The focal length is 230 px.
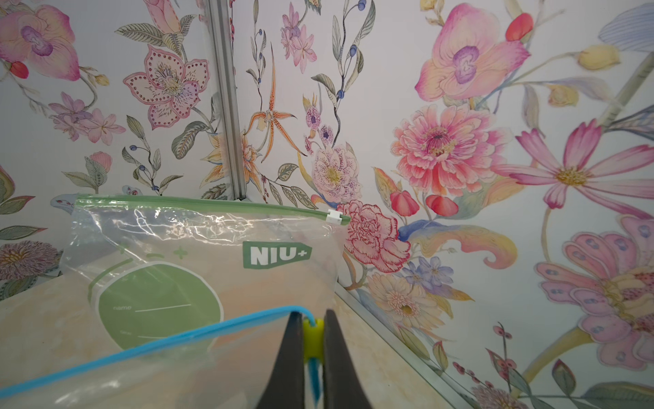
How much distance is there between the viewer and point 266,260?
0.220 meters

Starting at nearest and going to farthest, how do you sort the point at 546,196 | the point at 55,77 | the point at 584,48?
the point at 584,48 → the point at 546,196 → the point at 55,77

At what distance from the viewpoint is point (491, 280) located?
29.5 cm

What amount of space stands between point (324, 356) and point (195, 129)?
0.597 meters

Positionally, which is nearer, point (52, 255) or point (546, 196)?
point (546, 196)

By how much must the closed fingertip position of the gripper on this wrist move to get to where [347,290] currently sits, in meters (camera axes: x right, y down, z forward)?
(0.063, 0.148, 0.421)

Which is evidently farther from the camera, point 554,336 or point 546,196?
point 554,336

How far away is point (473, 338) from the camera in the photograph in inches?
13.44

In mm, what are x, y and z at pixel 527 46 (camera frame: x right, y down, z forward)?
(189, -126, 207)

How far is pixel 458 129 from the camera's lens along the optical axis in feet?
0.870

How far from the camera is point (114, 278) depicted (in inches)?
7.90

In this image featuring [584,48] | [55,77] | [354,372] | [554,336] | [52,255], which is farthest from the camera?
[52,255]

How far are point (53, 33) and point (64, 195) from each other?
26.3cm

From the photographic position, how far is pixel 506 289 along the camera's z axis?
287 mm

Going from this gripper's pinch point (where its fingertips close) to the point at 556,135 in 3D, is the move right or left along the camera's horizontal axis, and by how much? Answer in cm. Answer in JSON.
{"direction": "right", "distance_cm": 22.0}

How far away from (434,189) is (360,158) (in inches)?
4.77

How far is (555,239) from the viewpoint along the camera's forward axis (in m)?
0.237

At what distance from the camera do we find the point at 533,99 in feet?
0.706

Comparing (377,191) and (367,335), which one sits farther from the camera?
(367,335)

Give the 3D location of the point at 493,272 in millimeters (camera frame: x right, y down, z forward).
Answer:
(222, 91, 291)

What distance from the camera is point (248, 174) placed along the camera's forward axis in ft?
2.197

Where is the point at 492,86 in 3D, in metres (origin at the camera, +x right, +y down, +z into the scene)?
(0.176, -0.105, 0.233)

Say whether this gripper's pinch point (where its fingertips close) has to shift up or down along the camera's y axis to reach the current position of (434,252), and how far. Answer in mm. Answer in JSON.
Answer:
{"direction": "down", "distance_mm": 28}

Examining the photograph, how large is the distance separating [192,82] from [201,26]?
10.6 cm

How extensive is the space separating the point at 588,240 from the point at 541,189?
5.9 cm

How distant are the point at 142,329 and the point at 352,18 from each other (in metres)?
0.407

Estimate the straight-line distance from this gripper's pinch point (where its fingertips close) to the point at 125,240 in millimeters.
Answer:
206
